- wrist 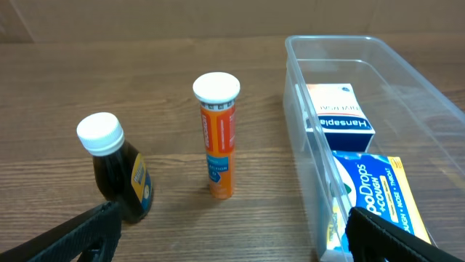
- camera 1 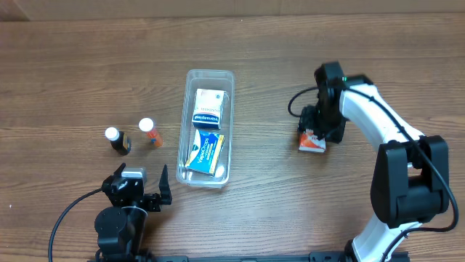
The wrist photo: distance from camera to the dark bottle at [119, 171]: 8 inches
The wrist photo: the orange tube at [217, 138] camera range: 7 inches
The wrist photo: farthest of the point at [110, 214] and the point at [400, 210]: The point at [400, 210]
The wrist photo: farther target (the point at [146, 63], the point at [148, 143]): The point at [146, 63]
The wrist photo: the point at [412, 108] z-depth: 10 inches
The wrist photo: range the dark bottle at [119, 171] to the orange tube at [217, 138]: 3 inches
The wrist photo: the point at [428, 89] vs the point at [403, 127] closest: The point at [428, 89]
